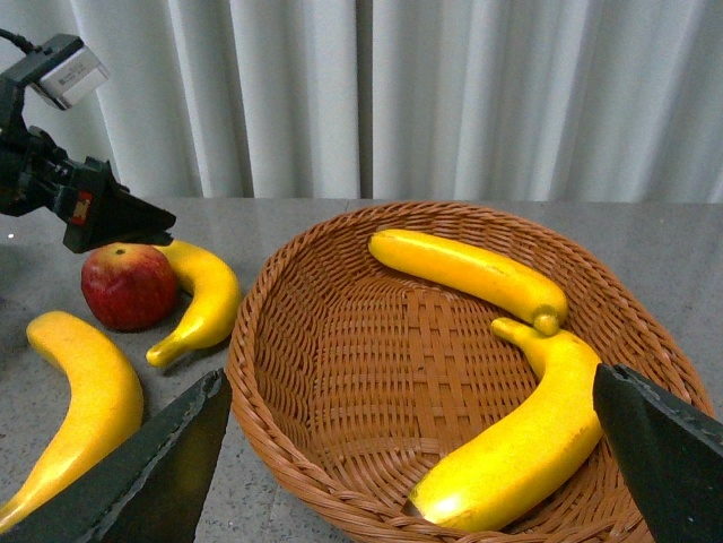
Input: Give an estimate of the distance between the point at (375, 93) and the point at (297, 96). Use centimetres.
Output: The Euclidean distance from the point at (375, 93) to the point at (297, 96) measures 10.6 centimetres.
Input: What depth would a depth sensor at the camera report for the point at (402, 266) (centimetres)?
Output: The range from the camera to the point at (402, 266) is 40.4 centimetres.
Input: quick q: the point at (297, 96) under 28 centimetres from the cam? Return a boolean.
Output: False
